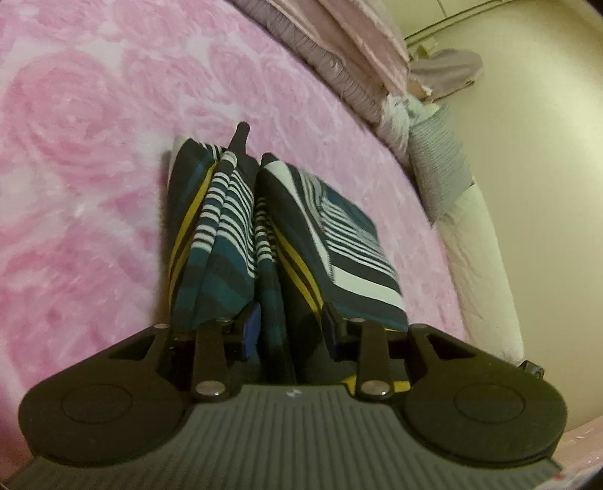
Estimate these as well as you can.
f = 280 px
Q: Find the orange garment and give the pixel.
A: I can't see the orange garment here.
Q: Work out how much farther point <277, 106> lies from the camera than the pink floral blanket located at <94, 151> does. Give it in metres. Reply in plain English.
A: From the camera, point <277, 106> is more distant than the pink floral blanket located at <94, 151> by 0.248 m.
